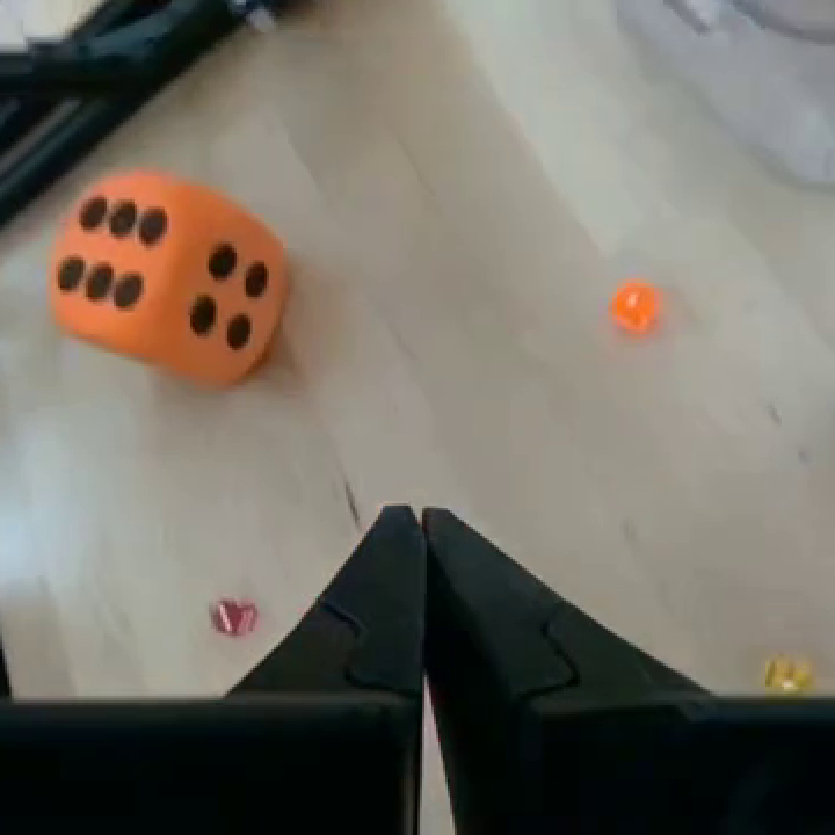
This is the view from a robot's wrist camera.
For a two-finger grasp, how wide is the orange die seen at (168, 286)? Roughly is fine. 4 in
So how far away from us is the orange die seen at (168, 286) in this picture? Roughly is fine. 12 in
